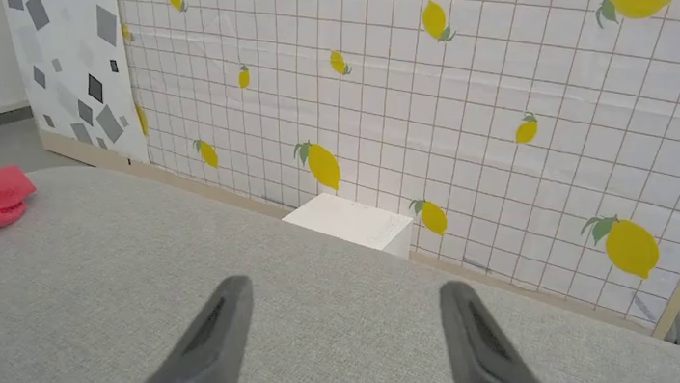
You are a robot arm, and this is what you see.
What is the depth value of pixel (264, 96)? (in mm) 1064
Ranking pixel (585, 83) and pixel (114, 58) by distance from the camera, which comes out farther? pixel (114, 58)
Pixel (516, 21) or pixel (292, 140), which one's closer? pixel (516, 21)
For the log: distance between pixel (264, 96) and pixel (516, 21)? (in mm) 529
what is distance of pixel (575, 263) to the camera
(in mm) 842
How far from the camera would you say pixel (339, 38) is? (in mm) 926
